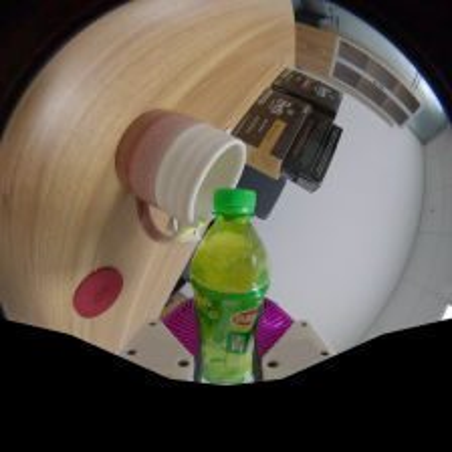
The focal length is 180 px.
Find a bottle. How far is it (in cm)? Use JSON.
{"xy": [233, 283], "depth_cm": 9.1}
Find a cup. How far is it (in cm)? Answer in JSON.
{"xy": [188, 166], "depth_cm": 9.5}
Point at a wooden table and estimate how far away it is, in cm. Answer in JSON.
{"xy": [122, 101], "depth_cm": 8.4}
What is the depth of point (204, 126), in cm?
10.6
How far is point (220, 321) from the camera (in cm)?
9.7
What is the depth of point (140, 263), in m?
0.232
